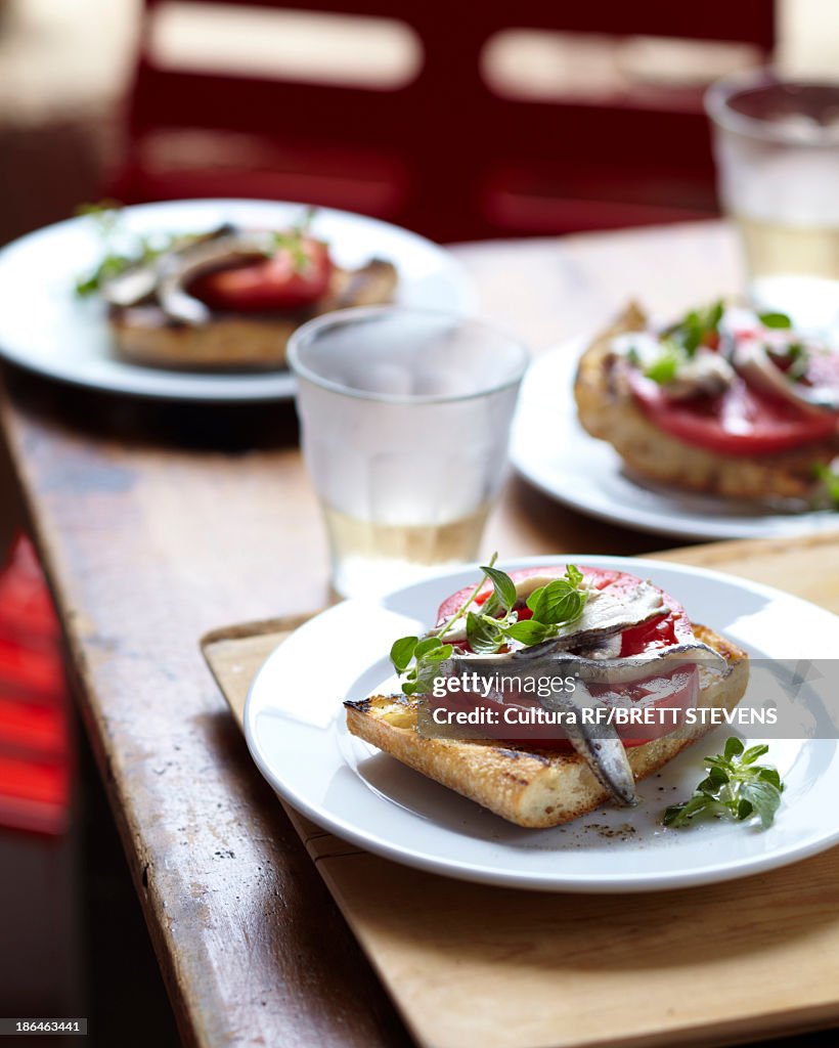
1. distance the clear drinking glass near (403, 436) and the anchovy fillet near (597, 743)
8 inches
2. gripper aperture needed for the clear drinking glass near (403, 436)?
3 inches
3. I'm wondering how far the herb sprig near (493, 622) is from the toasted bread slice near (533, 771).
2 inches
